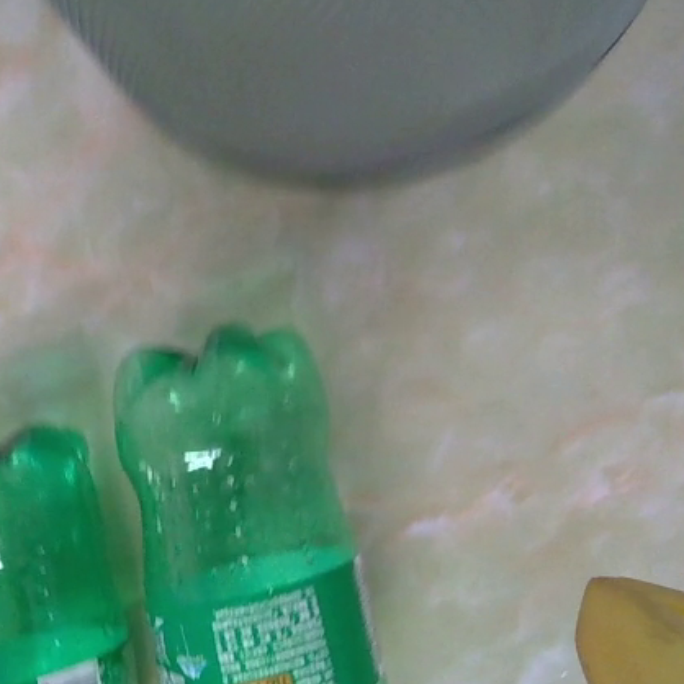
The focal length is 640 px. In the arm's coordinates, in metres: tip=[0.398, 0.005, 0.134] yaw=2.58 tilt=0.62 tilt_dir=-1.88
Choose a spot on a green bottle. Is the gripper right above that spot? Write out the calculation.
Green bottle: pixel (257, 612)
Where the gripper would land: (326, 556)
Error right in the picture ~ -0.016 m
Error up in the picture ~ -0.012 m
Picture right, in the arm's axes = (cos(yaw), sin(yaw)) = (cos(2.58), sin(2.58)) = (-0.846, 0.533)
Picture up, in the arm's axes = (-sin(yaw), cos(yaw)) = (-0.533, -0.846)
Move = error right * picture right + error up * picture up = -0.016 * (-0.846, 0.533) + (-0.012) * (-0.533, -0.846) = (0.020, 0.002) m
Goal = tip + move = (0.398, 0.005) + (0.020, 0.002) = (0.418, 0.007) m
Distance to move = sqrt(0.020**2 + 0.002**2) = 0.02010 m
Lined up (within 0.02 m)? 0.02010 >= 0.02, so no
